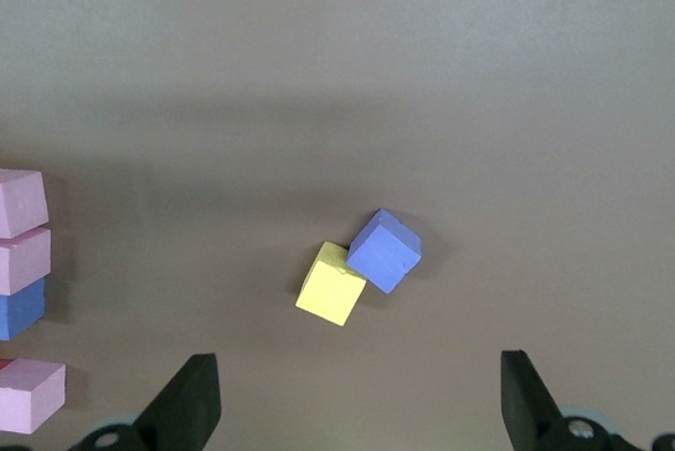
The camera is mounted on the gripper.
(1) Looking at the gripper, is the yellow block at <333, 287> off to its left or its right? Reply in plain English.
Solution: To bring the tool in line with the yellow block at <333, 287>, nudge it left.
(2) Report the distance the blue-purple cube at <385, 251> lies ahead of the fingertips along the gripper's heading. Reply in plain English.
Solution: Along the gripper's pointing direction, the blue-purple cube at <385, 251> lies ahead of the fingertips by 34.6 centimeters.
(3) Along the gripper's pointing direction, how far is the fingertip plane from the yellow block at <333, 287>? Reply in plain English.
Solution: Measured along the approach axis, the fingertips are short of the yellow block at <333, 287> by 35.5 centimeters.
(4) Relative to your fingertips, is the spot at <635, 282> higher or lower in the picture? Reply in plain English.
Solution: In the picture, the spot at <635, 282> appears higher than the fingertips.
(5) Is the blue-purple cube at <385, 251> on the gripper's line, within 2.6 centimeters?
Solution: no
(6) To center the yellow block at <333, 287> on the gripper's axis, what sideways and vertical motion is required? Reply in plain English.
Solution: The alignment correction needed for the yellow block at <333, 287> in the tool frame is 5.1 centimeters to the left and 9.5 centimeters down.
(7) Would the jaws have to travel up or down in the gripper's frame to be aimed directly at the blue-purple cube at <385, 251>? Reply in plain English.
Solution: In the gripper's own frame, the vertical direction toward the blue-purple cube at <385, 251> is down.
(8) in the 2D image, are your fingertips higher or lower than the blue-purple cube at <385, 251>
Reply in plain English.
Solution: The fingertips are lower in the 2D image.
